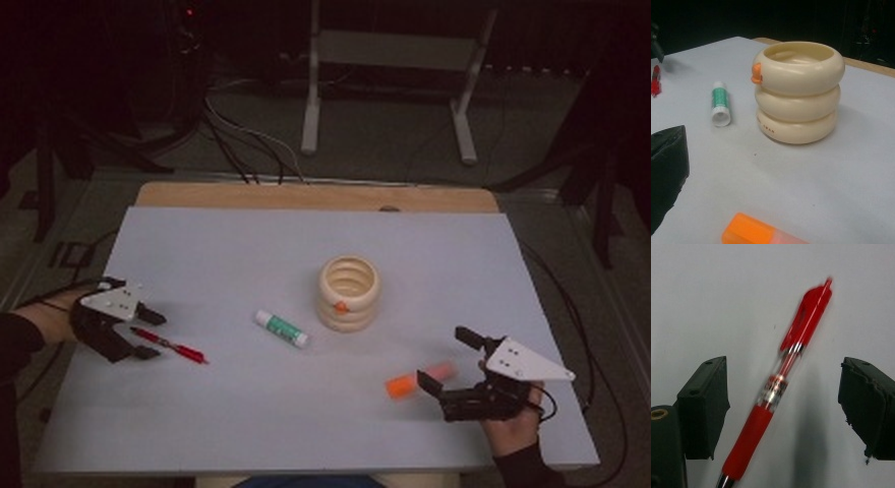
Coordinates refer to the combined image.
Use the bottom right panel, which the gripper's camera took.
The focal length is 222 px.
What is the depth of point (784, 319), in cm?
14.5
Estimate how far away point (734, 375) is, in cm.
13.4
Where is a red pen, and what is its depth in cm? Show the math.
Location: (787, 370)
Edge pixels: (767, 379), (786, 389)
Span in the image = √((786 - 767)² + (389 - 379)²) = 21 px
Physical span ≈ 1.2 cm
Distance = focal length × physical span / span in the image = 222 × 1.2 / 21 = 12.7 cm
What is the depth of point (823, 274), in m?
0.15
